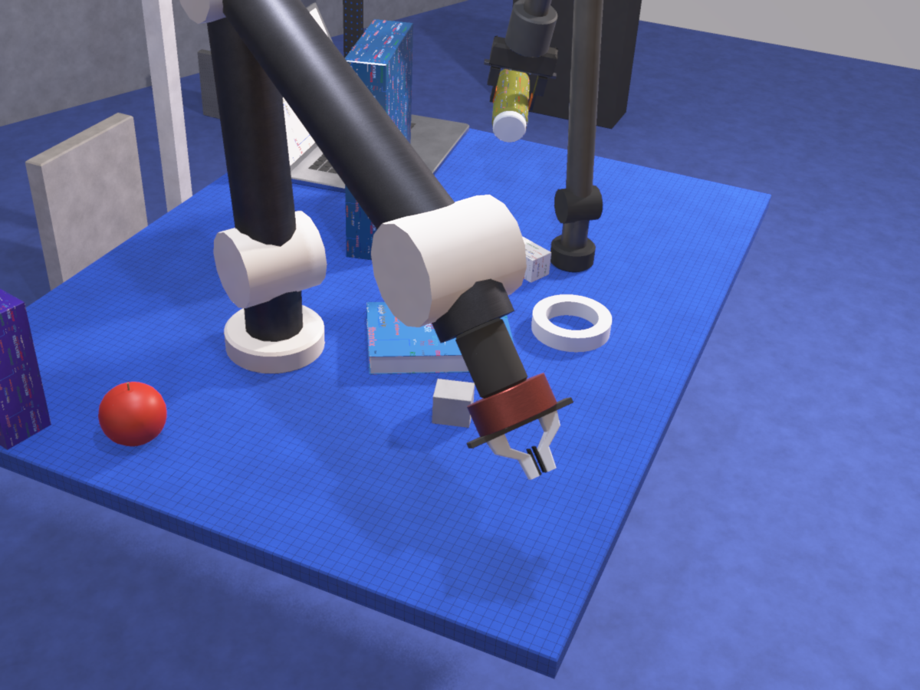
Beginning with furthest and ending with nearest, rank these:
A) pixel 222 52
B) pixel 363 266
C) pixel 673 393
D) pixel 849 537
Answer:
pixel 849 537 → pixel 363 266 → pixel 673 393 → pixel 222 52

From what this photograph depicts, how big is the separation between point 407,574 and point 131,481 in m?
0.350

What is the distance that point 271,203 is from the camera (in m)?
1.323

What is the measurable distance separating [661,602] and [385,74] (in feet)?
4.493

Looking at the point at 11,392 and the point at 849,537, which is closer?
the point at 11,392

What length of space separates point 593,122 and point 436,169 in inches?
17.28

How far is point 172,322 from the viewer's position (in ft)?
4.968

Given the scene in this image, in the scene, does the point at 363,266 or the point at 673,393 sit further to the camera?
the point at 363,266

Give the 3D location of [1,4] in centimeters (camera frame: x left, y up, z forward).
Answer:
(171.1, 127.3, 401.5)

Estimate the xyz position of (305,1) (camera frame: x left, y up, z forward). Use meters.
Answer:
(0.724, 1.611, 5.035)

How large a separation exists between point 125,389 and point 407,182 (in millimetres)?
468

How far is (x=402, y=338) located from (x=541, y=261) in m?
0.299

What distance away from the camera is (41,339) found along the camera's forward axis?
1.466m

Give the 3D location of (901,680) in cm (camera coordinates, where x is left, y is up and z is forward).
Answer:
(-90.2, -68.6, 219.8)

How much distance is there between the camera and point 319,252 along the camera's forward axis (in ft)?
4.530

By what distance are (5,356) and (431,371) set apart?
527 mm

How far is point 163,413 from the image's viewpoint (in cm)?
127.9

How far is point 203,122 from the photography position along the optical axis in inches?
170.75

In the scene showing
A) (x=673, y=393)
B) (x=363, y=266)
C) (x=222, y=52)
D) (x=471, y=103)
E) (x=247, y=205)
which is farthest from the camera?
(x=471, y=103)

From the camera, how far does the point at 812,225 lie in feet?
12.585

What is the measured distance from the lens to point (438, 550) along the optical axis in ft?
3.849

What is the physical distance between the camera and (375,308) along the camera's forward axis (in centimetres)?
151.4
